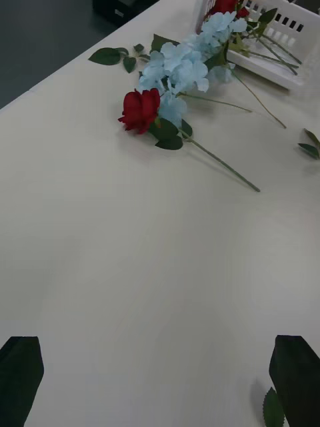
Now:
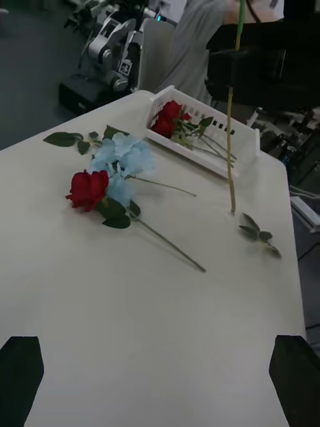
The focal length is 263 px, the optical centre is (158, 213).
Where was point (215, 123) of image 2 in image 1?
[278, 17]
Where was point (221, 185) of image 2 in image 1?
[281, 98]
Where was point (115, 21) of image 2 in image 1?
out of view
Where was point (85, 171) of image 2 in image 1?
[135, 90]
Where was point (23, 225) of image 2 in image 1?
[82, 150]
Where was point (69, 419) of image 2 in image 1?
[140, 308]
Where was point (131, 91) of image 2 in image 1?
out of view
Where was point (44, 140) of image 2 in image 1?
[89, 59]
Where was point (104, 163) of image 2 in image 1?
[153, 80]
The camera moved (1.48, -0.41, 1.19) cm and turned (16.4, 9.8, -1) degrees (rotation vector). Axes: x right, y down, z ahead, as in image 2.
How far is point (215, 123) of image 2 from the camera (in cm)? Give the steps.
In image 1: (278, 17)
Lens distortion: too large to triangulate
Depth by eye ~ 99.4 cm
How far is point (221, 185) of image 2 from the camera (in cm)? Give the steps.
In image 1: (281, 98)
Lens distortion: small
With the camera's turn undone = (281, 98) rotated by (-16.4, -9.8, 1) degrees = (224, 185)
Disparity in x = 224 - 221 = 3 px, too small to triangulate
Depth by eye ~ 79.6 cm
